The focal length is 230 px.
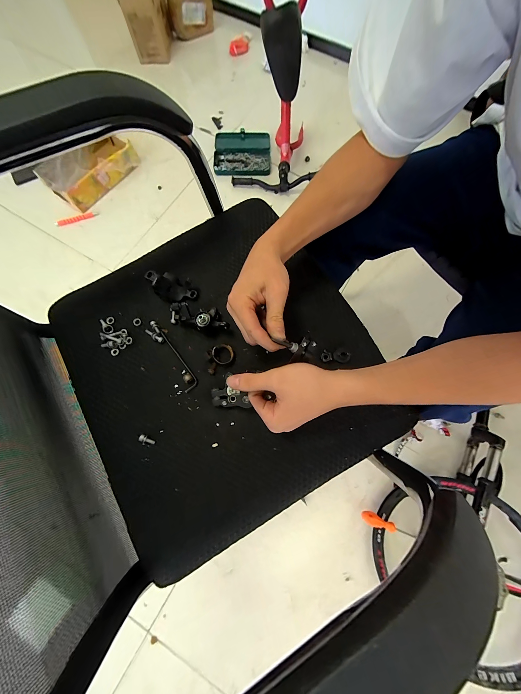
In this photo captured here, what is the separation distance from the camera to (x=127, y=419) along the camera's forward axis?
351 mm

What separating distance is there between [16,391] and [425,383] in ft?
1.689

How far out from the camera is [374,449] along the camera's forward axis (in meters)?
0.335

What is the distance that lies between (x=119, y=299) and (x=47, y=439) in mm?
227

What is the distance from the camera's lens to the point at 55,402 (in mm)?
371

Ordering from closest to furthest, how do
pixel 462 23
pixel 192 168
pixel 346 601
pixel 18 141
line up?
1. pixel 462 23
2. pixel 18 141
3. pixel 192 168
4. pixel 346 601

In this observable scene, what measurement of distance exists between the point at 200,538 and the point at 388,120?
1.812 feet

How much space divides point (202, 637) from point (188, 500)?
0.668 m

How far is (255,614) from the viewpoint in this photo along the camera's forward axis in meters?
0.648

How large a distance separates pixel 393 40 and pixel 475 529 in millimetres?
441

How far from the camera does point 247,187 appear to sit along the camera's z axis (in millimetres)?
1006

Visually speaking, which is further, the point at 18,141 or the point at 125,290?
the point at 125,290

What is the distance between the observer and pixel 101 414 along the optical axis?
358mm

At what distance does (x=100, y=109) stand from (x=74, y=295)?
0.273 meters

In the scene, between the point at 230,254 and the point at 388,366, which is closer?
the point at 388,366

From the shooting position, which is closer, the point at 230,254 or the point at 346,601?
the point at 230,254

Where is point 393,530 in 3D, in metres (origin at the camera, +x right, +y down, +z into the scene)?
(0.378, 0.522, 0.669)

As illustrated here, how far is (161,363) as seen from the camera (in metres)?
0.364

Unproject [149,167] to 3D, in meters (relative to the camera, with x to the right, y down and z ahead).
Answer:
(-0.466, -0.755, 0.987)

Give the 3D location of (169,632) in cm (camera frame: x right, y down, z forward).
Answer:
(-25.1, 78.7, 64.8)

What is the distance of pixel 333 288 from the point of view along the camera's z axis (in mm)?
376

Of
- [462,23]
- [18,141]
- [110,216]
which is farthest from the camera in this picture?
[110,216]

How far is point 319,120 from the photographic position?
116.0 centimetres
